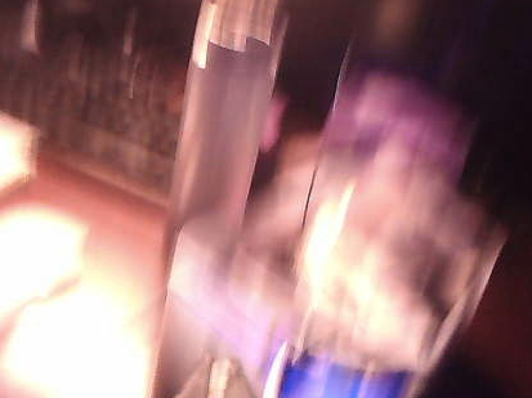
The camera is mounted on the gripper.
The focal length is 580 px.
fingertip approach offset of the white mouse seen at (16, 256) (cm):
26.9
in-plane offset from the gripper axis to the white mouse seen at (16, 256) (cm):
left 18.7 and down 21.2
